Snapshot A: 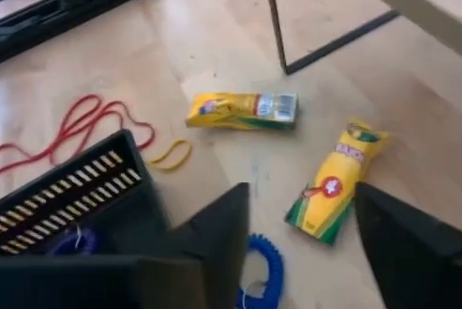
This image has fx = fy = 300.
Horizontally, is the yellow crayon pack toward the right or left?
right

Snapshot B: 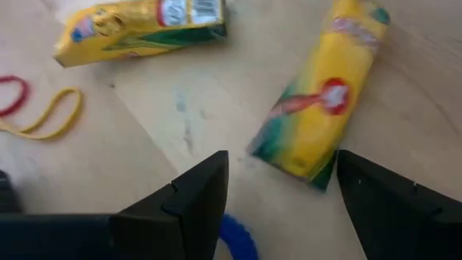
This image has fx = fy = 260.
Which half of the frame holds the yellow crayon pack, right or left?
left

